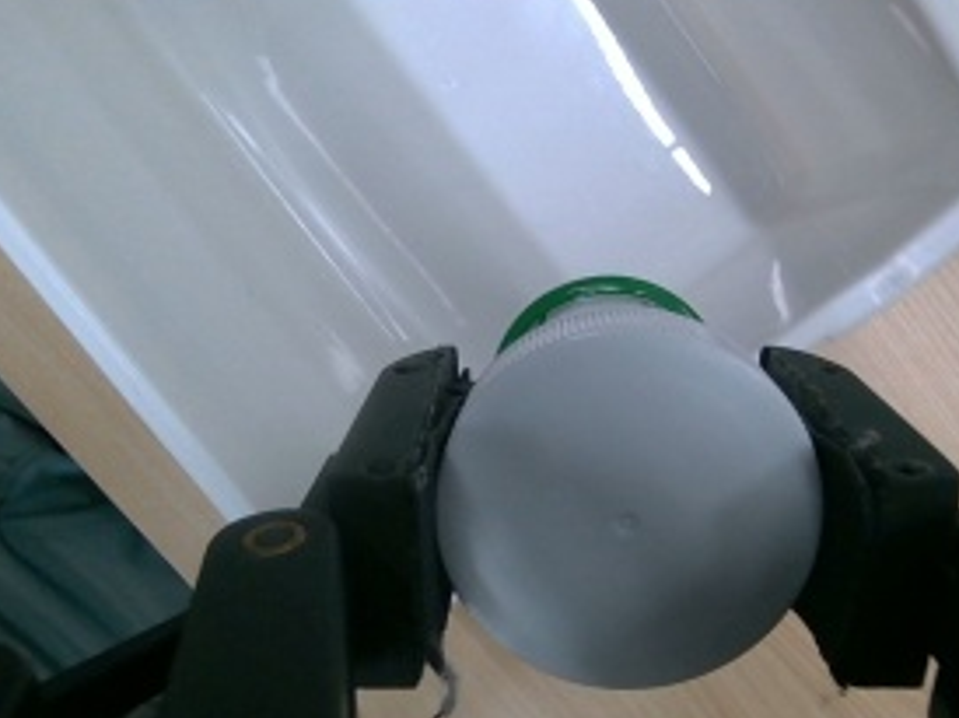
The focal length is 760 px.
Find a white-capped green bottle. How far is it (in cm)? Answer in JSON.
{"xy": [628, 499], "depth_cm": 7.9}
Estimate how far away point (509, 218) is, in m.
0.27
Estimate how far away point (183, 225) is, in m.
0.22
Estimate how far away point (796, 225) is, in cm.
26.2
